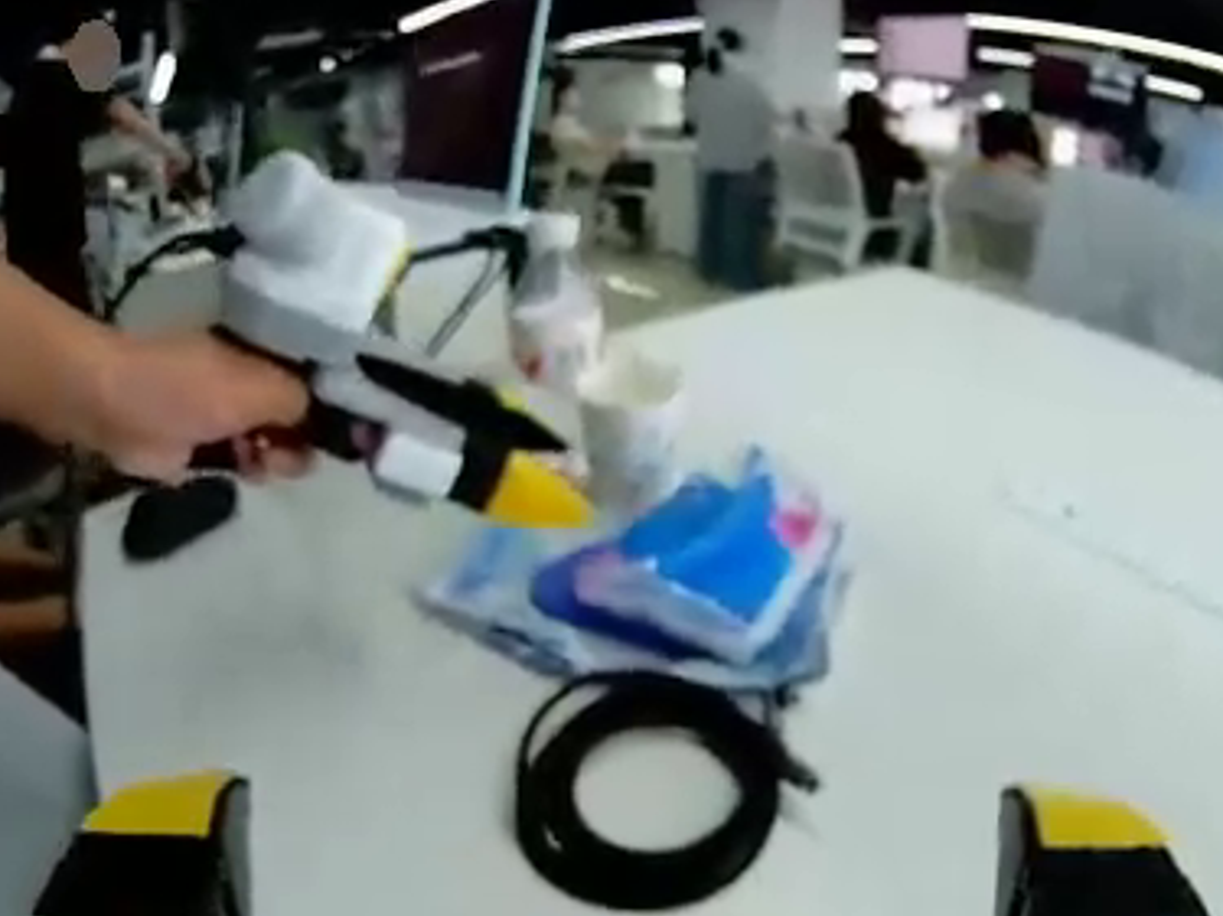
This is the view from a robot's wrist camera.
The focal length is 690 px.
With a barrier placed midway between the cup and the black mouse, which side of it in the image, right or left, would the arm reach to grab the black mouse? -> Left
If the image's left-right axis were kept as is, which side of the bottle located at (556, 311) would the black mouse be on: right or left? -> Left
